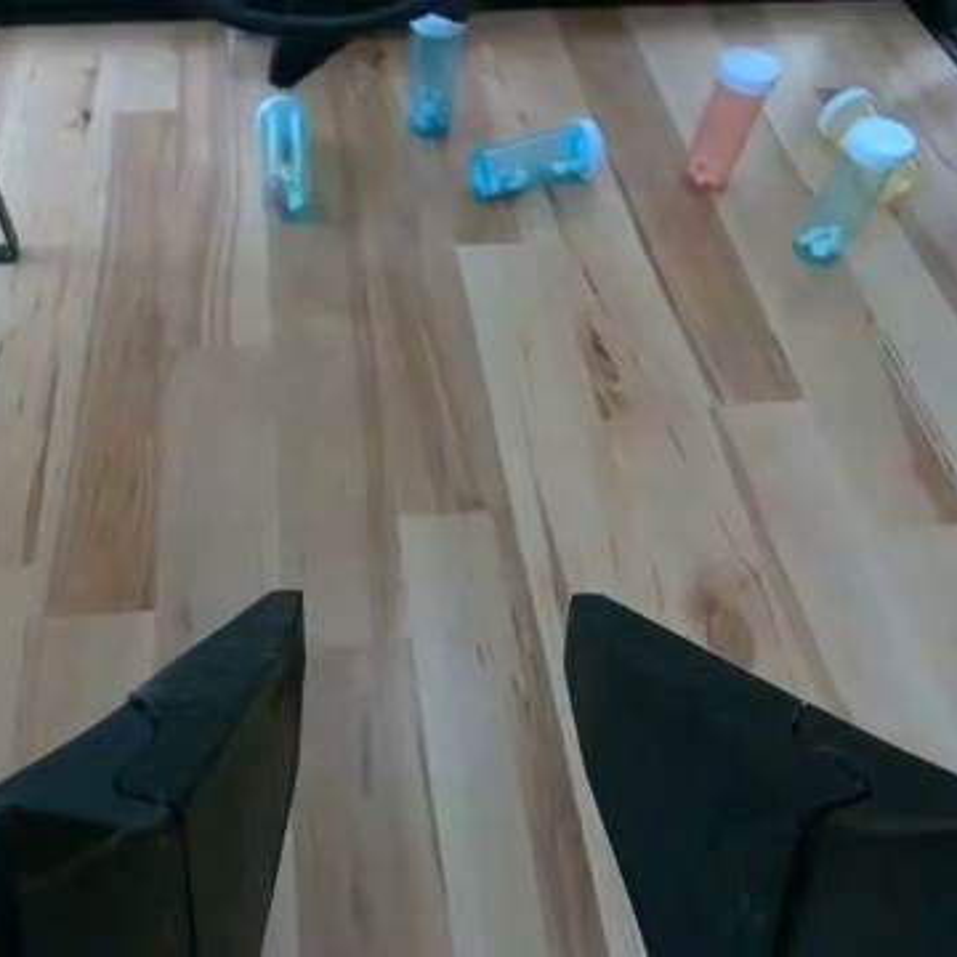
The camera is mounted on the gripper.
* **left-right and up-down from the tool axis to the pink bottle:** right by 15.4 centimeters; up by 9.7 centimeters
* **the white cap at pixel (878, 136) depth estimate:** 35.4 centimeters
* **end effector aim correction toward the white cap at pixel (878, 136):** right by 19.9 centimeters; up by 7.1 centimeters
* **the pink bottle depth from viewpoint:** 37.6 centimeters
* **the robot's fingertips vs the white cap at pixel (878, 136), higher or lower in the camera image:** lower
